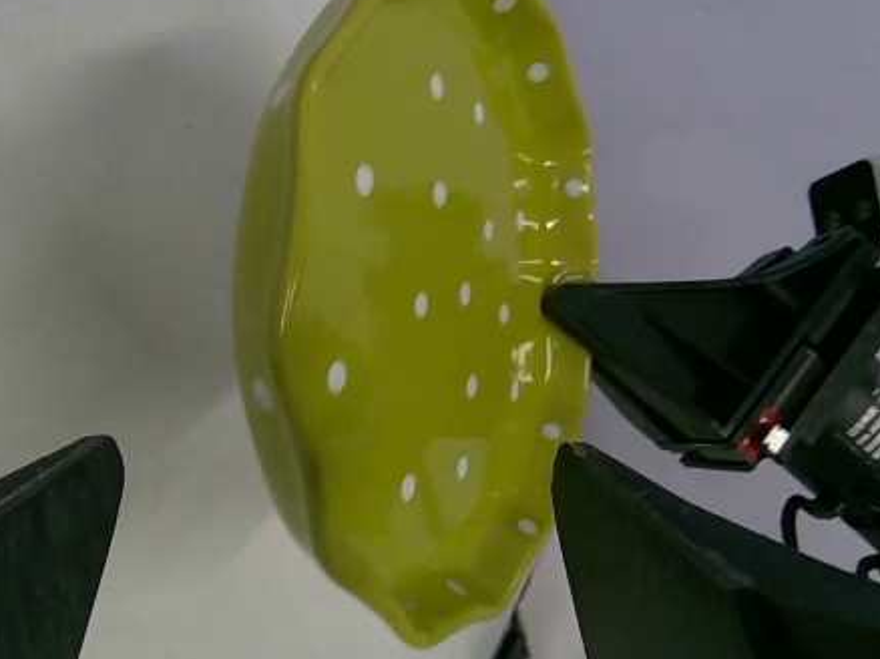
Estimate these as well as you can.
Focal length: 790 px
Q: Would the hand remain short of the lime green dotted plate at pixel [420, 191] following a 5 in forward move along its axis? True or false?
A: false
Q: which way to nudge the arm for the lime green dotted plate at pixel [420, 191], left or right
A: right
